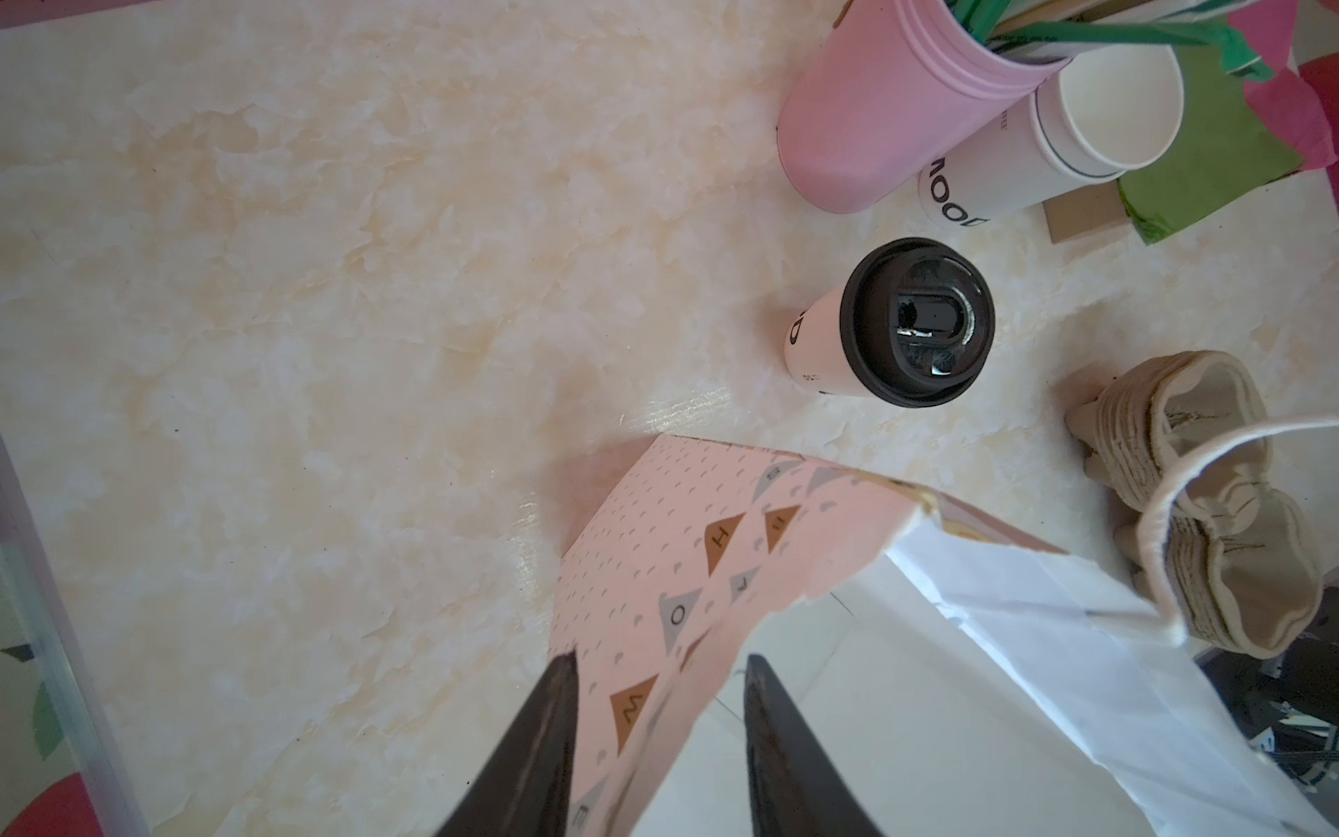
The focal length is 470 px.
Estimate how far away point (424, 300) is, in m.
0.319
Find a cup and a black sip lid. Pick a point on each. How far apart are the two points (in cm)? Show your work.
Cup: pixel (1095, 126), depth ≈ 26.8 cm
Black sip lid: pixel (918, 309), depth ≈ 24.6 cm
Difference in the image plane ≈ 15.4 cm
Depth difference = 26.8 - 24.6 = 2.2 cm
Straight-line distance = sqrt(difference in the image plane^2 + depth difference^2) = sqrt(15.4^2 + 2.2^2) = 15.6 cm
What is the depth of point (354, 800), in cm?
30.3
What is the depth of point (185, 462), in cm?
29.2
